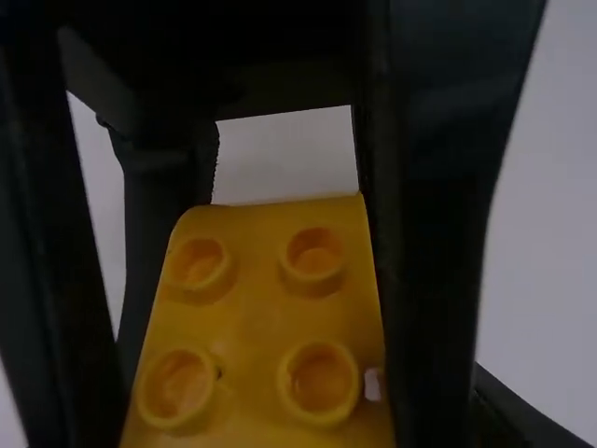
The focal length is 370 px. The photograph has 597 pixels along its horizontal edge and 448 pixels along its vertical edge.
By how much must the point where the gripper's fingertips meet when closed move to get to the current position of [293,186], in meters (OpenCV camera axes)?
(-0.006, -0.051, 0.049)

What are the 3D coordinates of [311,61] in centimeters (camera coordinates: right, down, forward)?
(0.1, -3.8, 8.2)

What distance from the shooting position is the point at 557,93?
17.0 centimetres

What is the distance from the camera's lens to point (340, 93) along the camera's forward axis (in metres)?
0.091

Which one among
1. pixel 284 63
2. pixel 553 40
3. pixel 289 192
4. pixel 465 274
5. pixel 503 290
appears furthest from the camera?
pixel 553 40

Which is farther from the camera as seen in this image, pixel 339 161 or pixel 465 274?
pixel 339 161

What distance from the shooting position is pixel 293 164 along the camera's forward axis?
0.495 ft

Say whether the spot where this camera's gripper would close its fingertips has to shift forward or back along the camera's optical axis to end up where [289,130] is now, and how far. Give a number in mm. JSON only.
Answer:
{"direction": "forward", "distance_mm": 69}

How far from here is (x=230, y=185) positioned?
0.479 ft

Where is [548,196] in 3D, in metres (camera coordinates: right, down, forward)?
(0.090, -0.012, 0.135)

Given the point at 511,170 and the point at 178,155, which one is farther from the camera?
the point at 511,170

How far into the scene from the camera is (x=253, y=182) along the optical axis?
14.6 cm

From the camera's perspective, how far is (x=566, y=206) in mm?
132

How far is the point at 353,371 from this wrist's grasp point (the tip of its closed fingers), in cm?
5.6

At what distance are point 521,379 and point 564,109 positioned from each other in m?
0.128

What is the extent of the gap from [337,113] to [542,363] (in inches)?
4.91

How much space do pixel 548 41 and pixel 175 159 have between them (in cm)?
21.4

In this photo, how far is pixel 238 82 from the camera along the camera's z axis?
0.280 feet

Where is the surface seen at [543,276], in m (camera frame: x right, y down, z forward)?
(0.076, 0.016, 0.116)

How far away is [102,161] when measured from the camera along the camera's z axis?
0.514 ft

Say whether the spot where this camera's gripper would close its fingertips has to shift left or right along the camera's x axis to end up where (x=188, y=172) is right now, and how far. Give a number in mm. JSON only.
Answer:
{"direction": "left", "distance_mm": 28}

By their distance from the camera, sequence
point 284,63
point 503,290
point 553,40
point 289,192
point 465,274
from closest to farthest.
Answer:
1. point 465,274
2. point 284,63
3. point 503,290
4. point 289,192
5. point 553,40

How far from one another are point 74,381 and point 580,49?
25.2 cm

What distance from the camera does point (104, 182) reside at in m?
0.150

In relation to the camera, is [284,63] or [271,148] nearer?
[284,63]
